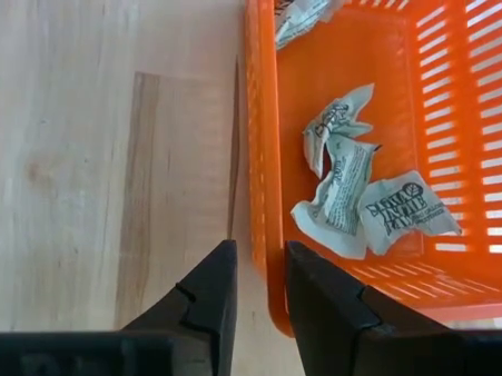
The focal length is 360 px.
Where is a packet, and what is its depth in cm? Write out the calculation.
Pixel: (403, 207)
Edge pixels: (361, 223), (440, 201)
Apparent size = sqrt((440 - 361)**2 + (223 - 201)**2) = 82 px
Real size ~ 3.7 cm
Depth = focal length * real size / apparent size = 360 * 3.7 / 82 = 16.2 cm
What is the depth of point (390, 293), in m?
0.128
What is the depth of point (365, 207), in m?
0.157
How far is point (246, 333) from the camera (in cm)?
15.0
